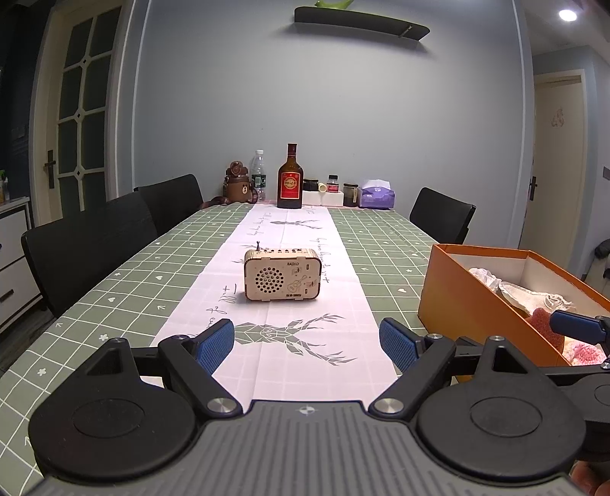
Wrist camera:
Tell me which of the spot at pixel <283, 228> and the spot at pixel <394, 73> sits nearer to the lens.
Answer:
The spot at pixel <283, 228>.
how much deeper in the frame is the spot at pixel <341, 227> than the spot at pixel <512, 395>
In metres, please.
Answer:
0.813 metres.
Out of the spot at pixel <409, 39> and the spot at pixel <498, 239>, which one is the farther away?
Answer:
The spot at pixel <498, 239>.
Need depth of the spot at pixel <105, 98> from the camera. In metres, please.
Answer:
1.097 metres.
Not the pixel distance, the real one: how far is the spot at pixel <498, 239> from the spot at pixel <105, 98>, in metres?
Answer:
2.338 metres.
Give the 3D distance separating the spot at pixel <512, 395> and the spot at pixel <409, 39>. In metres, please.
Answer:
1.457 metres.
